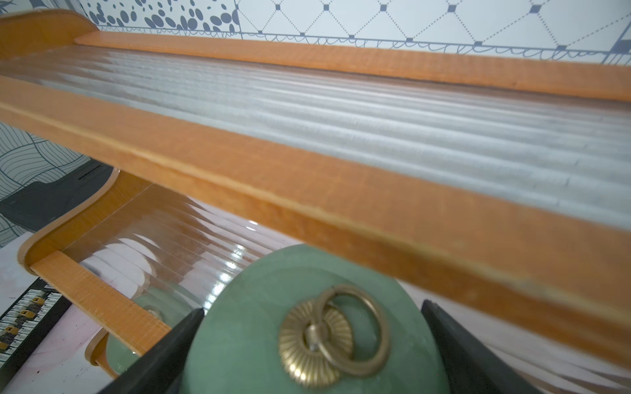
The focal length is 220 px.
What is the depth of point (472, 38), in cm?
23.0
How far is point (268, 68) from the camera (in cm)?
11.5
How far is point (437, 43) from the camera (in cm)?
24.4
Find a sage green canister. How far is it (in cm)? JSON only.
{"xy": [233, 361], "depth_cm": 6.1}
